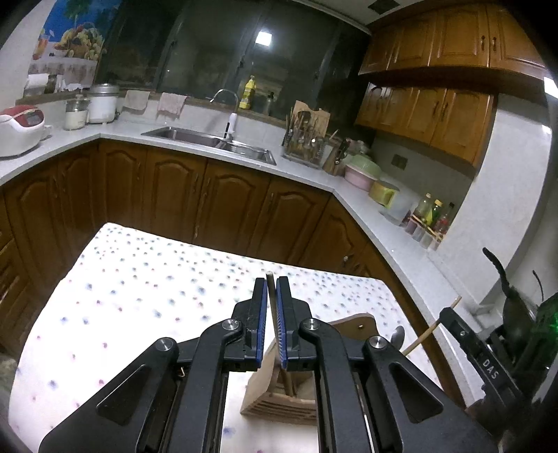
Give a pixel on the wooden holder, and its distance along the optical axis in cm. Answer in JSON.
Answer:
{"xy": [275, 394], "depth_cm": 15.0}

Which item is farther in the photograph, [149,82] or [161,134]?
[149,82]

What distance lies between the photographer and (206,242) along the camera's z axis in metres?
1.30

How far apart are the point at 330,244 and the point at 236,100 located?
1131 mm

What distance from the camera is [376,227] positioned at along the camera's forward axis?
0.84m

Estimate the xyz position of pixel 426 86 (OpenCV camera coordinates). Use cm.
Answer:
(89.0, -80.4, 76.2)

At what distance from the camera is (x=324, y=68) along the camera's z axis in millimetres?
1382

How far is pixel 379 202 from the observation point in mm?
1236

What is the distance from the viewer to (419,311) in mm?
466

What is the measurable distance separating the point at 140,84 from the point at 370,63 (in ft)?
6.22

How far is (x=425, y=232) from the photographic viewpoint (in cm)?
84.1

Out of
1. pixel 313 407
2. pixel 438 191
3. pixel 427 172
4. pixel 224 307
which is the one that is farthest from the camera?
pixel 427 172

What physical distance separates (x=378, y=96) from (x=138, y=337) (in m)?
1.83

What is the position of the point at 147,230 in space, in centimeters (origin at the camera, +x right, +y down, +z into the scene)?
(-77.5, 0.9, 122.7)

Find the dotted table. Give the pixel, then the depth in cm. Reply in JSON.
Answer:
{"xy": [139, 296], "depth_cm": 30.2}

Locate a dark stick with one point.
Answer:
(275,313)

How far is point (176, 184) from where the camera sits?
109.1 cm

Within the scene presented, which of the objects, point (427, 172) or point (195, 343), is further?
point (427, 172)

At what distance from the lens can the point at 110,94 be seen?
0.94 meters

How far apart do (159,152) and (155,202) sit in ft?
1.00
